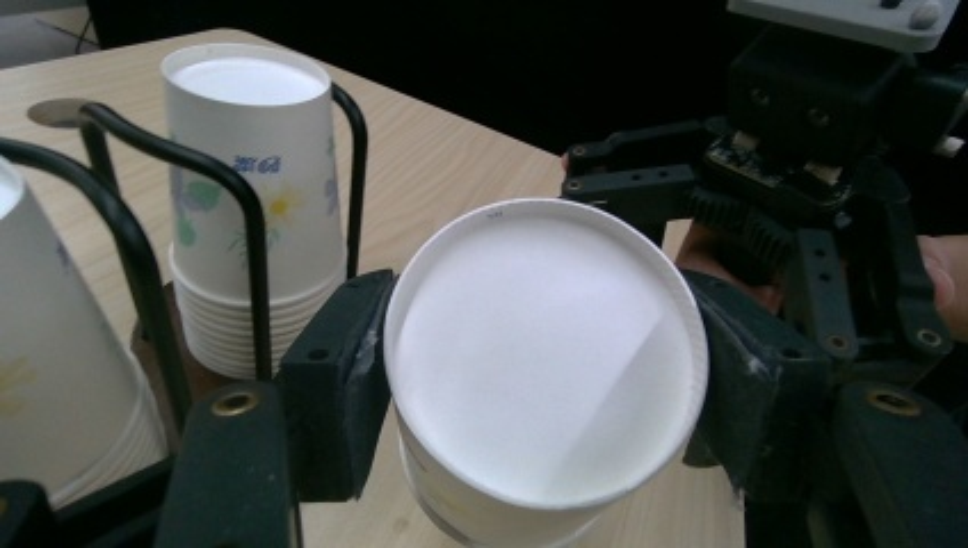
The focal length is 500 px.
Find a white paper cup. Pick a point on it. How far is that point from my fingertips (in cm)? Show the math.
Where the fingertips would meet: at (526, 307), depth ~ 11.4 cm
White paper cup: at (546, 336), depth ~ 8.1 cm
Ahead = object depth - fingertip depth = 8.1 - 11.4 = -3.3 cm
Right of the fingertips ~ 0.1 cm
Down from the fingertips ~ 0.3 cm
Straight-line distance = sqrt(ahead**2 + right**2 + down**2) = sqrt((-3.3)**2 + 0.1**2 + 0.3**2) = 3.3 cm
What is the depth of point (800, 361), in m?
0.066
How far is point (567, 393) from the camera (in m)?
0.078
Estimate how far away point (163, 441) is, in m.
0.184
